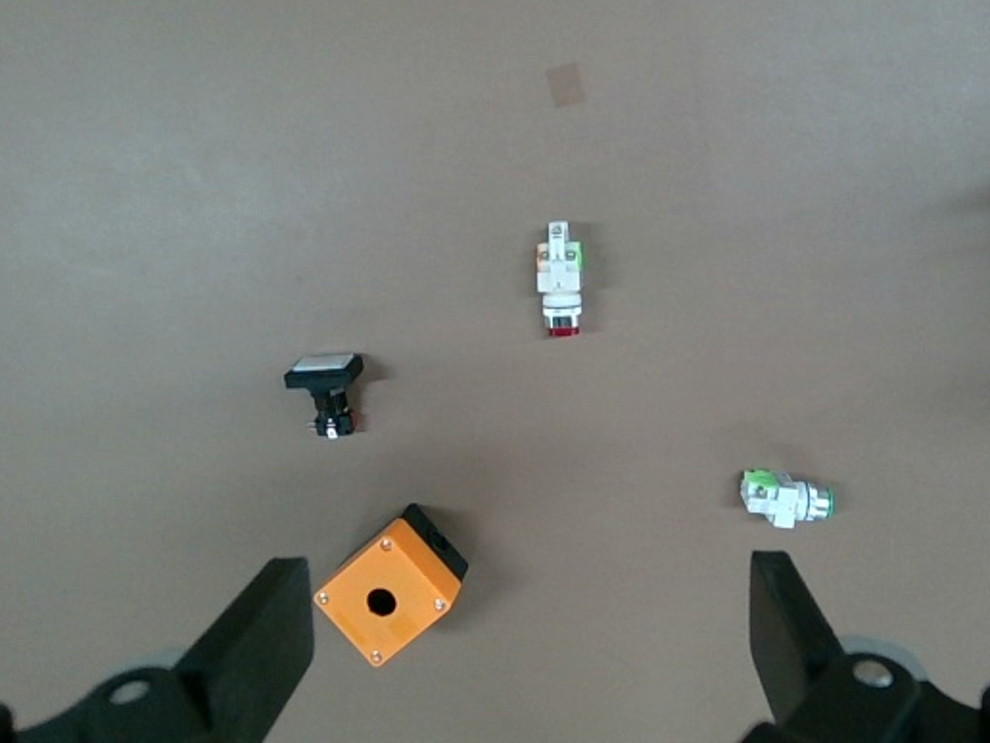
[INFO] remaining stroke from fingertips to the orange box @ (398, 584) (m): 0.35
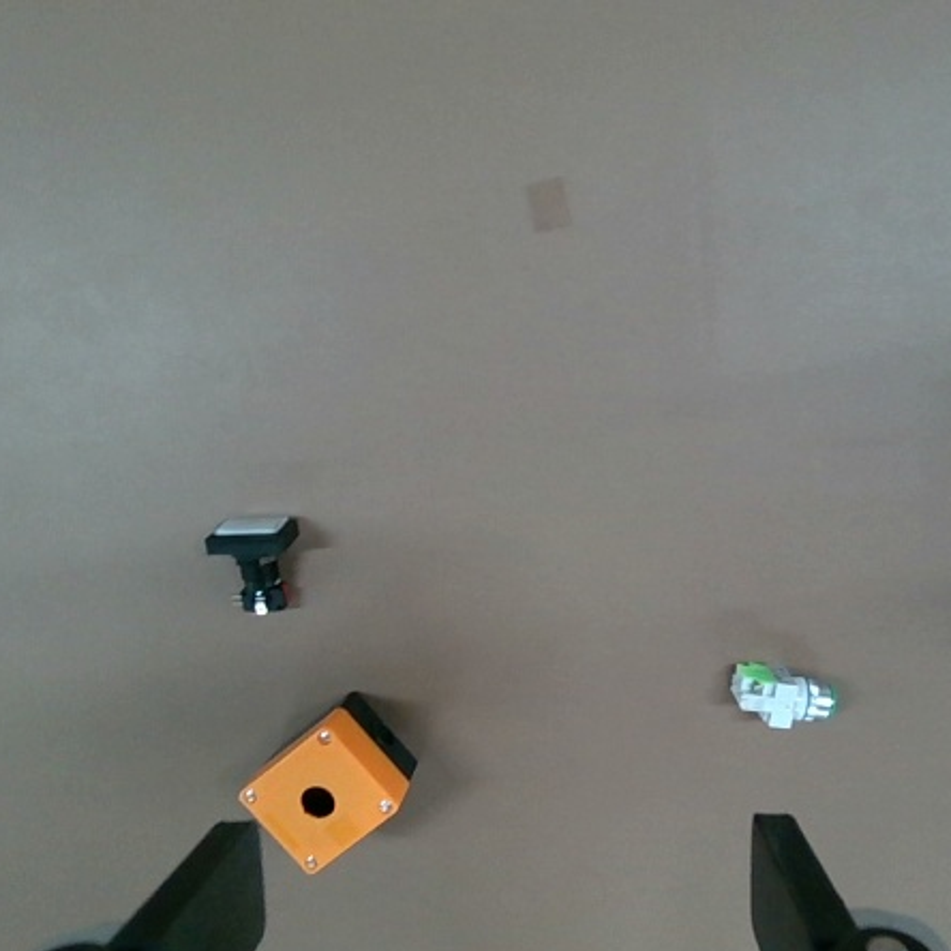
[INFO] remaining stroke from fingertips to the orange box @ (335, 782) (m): 0.34
